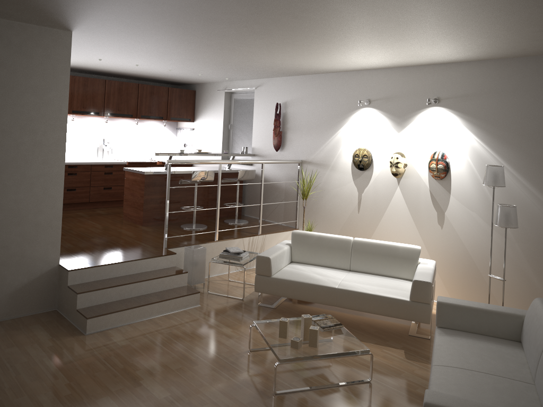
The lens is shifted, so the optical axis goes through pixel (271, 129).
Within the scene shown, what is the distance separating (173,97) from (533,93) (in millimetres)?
6174

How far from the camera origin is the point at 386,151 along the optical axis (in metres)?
6.01

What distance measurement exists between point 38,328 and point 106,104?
14.7 ft

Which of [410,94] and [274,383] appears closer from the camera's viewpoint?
[274,383]

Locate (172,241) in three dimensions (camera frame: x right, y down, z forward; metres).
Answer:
(-1.26, 1.42, 5.87)

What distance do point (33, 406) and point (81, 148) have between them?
5.83m

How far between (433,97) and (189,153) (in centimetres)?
356

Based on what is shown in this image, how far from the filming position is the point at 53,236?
4633 mm

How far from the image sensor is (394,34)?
4.13 m

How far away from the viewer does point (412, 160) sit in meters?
5.73

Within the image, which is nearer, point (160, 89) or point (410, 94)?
point (410, 94)

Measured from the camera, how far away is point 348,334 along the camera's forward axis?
3.82 meters

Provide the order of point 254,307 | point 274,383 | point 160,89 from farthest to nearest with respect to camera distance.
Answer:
point 160,89 → point 254,307 → point 274,383

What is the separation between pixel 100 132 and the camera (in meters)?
8.60

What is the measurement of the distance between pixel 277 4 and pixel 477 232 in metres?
3.49

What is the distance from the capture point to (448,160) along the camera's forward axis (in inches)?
212

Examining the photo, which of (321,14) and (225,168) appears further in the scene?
(225,168)

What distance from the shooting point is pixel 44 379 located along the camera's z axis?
3366mm

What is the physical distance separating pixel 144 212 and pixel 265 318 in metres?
2.78

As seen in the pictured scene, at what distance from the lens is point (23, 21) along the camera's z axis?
4357 millimetres

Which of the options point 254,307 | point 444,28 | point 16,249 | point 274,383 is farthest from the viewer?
point 254,307

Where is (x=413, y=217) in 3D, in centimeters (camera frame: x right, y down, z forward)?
(174, 108, 569)

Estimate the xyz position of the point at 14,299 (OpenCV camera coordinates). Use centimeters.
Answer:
(-243, 161, 440)
